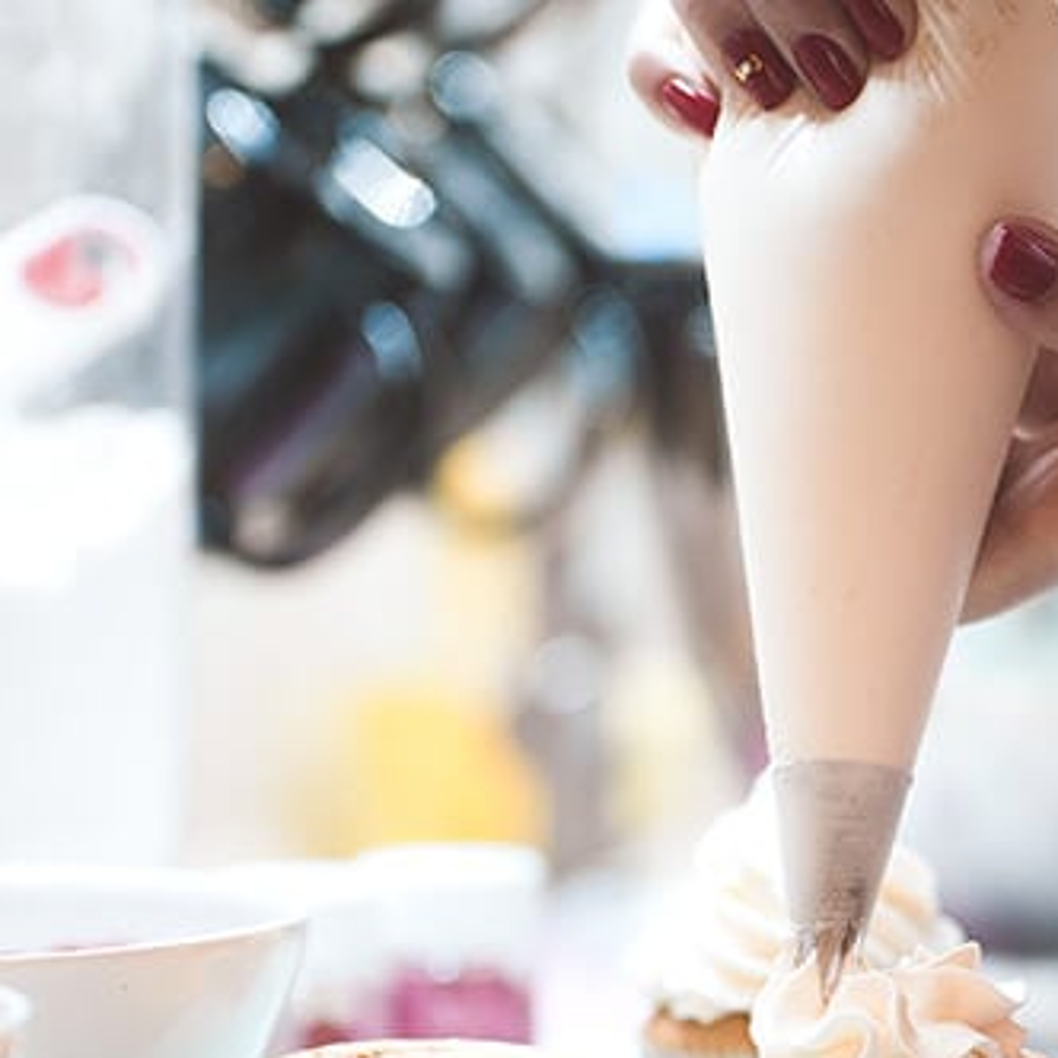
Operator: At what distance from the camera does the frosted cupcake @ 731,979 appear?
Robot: 42.1 inches.
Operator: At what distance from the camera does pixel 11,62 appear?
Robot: 44.8 inches.
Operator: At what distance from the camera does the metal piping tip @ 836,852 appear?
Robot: 37.4 inches.
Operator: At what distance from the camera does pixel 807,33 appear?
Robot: 35.4 inches.
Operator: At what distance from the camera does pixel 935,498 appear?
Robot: 36.7 inches.
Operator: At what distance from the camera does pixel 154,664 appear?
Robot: 46.5 inches.
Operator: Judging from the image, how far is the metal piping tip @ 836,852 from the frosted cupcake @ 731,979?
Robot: 4.9 inches.
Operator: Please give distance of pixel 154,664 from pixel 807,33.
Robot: 13.5 inches.
